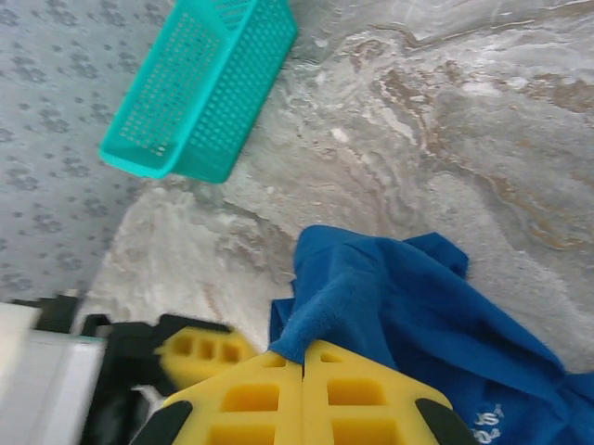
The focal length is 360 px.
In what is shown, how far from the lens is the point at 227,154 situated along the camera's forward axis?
521mm

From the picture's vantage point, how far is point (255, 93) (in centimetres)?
52.6

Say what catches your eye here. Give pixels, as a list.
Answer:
- basket (199, 88)

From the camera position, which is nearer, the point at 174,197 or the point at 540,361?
the point at 540,361

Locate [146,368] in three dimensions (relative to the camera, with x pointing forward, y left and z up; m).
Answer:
(0.174, 0.074, -0.071)

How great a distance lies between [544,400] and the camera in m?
0.21

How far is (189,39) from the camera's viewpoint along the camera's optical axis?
25.68 inches

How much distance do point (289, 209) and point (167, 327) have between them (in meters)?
0.28

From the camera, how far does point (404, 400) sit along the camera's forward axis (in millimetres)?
62

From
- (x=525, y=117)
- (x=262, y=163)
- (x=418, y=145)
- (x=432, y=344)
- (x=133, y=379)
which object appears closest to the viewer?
(x=133, y=379)

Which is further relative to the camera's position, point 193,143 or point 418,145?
point 193,143

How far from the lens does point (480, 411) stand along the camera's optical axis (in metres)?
0.21

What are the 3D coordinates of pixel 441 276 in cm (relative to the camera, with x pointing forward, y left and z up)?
(22.8, -9.0, -3.4)

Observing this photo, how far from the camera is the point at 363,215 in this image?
377 mm

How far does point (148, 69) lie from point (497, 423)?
2.215ft

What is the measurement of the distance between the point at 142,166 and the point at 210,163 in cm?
8.8

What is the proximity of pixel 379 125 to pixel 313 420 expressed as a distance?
1.267 feet

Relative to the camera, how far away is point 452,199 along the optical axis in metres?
0.33
